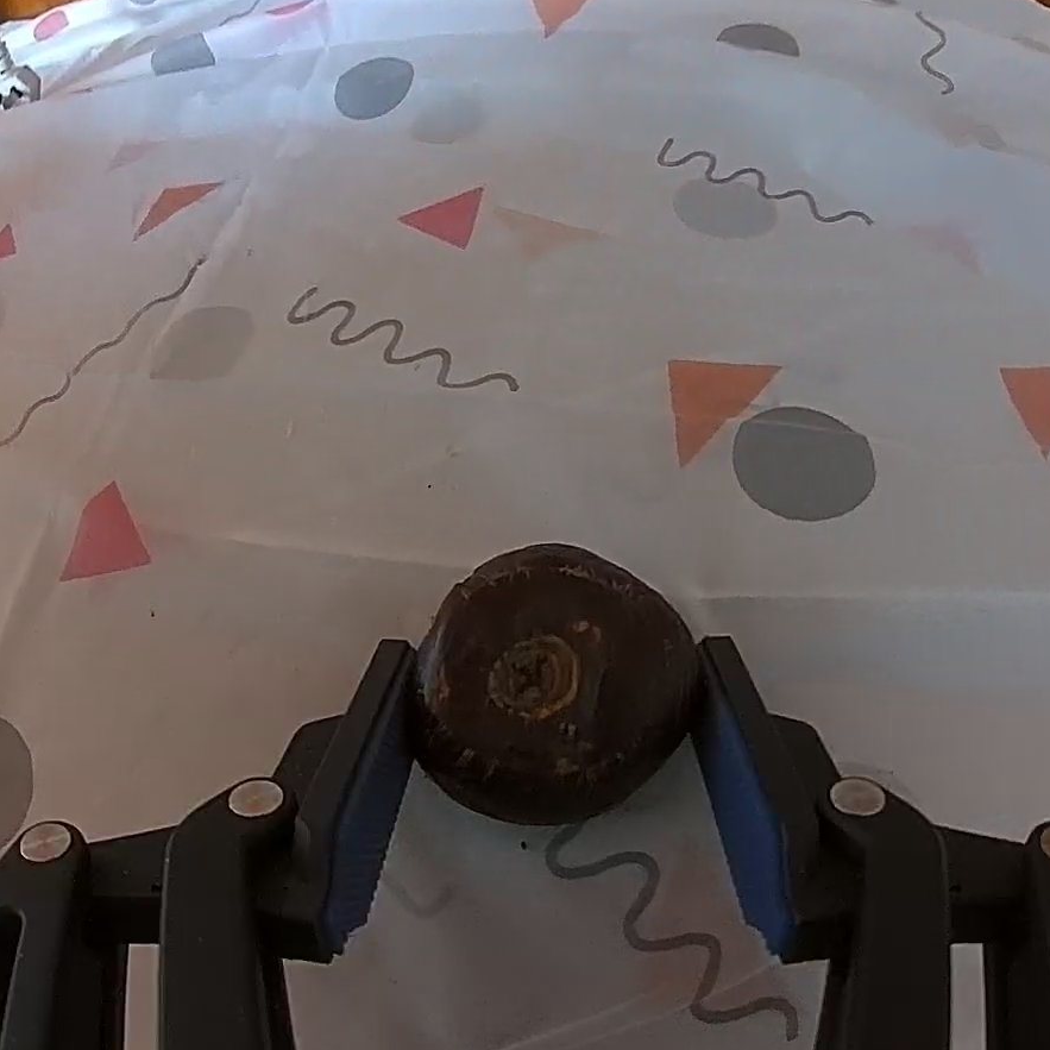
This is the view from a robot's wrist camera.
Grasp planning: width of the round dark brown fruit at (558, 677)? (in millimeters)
40
